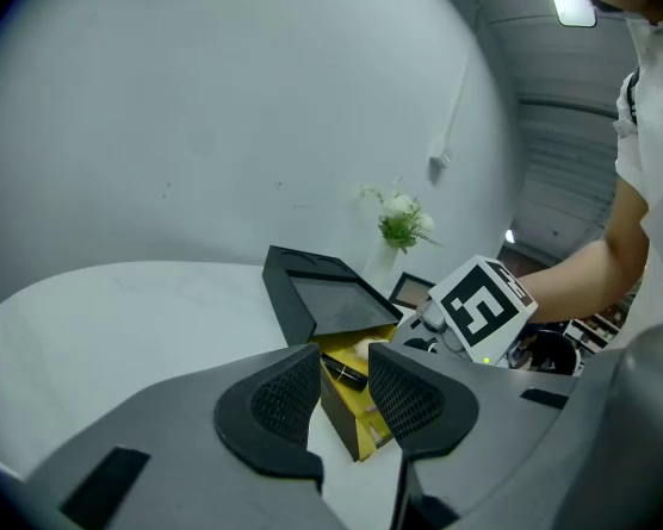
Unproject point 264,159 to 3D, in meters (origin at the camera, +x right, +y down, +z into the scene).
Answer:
(-0.157, -0.242, 0.364)

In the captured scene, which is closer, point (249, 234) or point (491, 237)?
point (249, 234)

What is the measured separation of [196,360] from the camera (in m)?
0.176

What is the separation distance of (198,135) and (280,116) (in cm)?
18.5

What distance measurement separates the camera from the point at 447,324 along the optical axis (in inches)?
6.01

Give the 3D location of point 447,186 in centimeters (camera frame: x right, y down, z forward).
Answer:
(53.4, -36.1, 69.7)

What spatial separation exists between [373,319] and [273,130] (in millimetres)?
453

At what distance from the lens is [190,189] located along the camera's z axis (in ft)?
1.045

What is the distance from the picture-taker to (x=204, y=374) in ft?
0.218

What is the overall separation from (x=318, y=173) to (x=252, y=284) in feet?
1.045

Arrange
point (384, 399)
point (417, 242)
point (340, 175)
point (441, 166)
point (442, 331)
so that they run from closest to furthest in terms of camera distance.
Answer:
point (384, 399)
point (442, 331)
point (340, 175)
point (441, 166)
point (417, 242)

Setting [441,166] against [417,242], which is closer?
[441,166]

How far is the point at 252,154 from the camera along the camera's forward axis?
0.347 meters

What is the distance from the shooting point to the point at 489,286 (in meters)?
0.114

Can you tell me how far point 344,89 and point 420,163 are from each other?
1.247 feet

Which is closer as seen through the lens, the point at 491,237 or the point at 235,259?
the point at 235,259

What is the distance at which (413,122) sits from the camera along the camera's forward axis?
1.557 ft

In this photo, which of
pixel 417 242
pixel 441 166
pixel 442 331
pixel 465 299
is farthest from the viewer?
pixel 417 242

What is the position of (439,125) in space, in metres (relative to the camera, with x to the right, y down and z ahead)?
(0.417, -0.544, 0.523)

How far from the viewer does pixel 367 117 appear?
1.355 ft

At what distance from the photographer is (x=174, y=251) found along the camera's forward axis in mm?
353

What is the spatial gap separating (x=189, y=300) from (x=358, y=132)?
0.552 meters

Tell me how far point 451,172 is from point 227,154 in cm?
86.4
